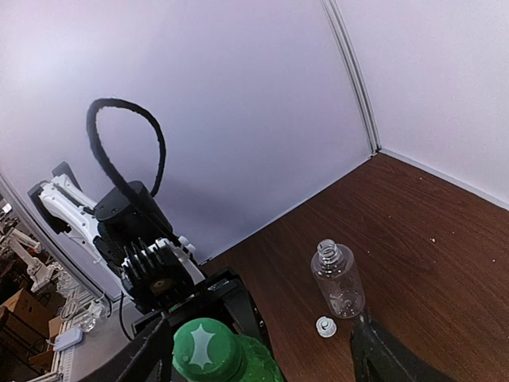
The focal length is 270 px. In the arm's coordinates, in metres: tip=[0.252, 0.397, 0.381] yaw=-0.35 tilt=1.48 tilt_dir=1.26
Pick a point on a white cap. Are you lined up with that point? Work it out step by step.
White cap: pixel (324, 326)
Going straight down, the gripper lands: below the picture
Offset right in the picture ≈ -0.023 m
Offset up in the picture ≈ 0.192 m
Picture right, in the arm's axes = (cos(yaw), sin(yaw)) = (cos(-0.35), sin(-0.35)) = (0.939, -0.343)
Picture up, in the arm's axes = (-sin(yaw), cos(yaw)) = (0.343, 0.939)
Move = offset right · picture right + offset up · picture up = -0.023 · (0.939, -0.343) + 0.192 · (0.343, 0.939) = (0.044, 0.188) m
New position = tip + move = (0.252, 0.397) + (0.044, 0.188) = (0.296, 0.585) m
Length of the move = √(0.044² + 0.188²) = 0.193 m
Lined up (within 0.02 m)? 0.193 ≥ 0.02, so no
